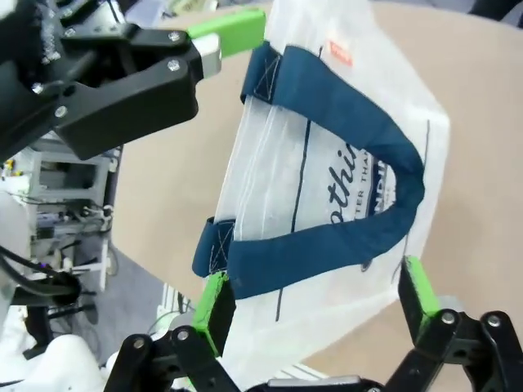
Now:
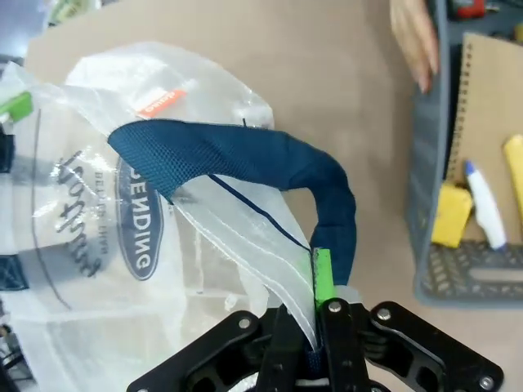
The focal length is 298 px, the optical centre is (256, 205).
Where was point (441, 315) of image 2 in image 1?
hidden
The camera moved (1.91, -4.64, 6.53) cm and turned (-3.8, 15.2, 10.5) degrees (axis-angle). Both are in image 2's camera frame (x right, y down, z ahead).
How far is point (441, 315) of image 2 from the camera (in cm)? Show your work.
In image 1: hidden, so can't triangulate
Depth ≈ 29.3 cm
